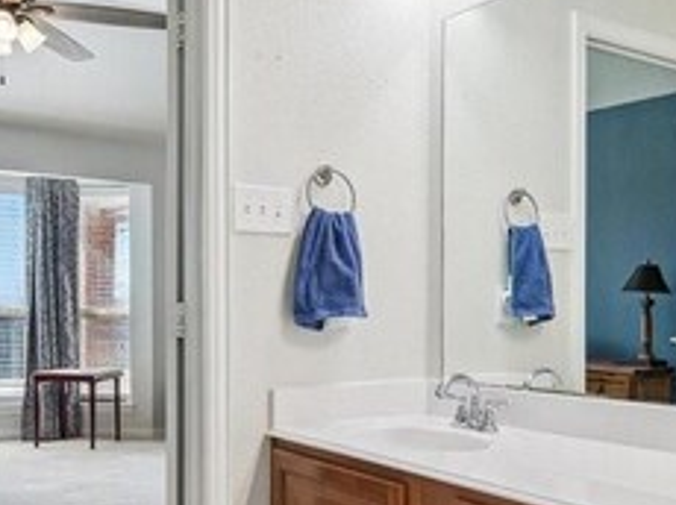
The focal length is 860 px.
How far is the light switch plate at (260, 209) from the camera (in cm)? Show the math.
Edge pixels: (233, 209), (295, 209)
True span ≈ 15.7 cm
Span in the image = 295 − 233 = 62 px
Distance from the camera = focal length × true span / span in the image = 860 × 15.7 / 62 = 217.8 cm
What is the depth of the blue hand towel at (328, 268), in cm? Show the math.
Edge pixels: (315, 206), (323, 327)
True span ≈ 31.4 cm
Span in the image = √((323 − 315)² + (327 − 206)²) = 121 px
Distance from the camera = focal length × true span / span in the image = 860 × 31.4 / 121 = 223.2 cm
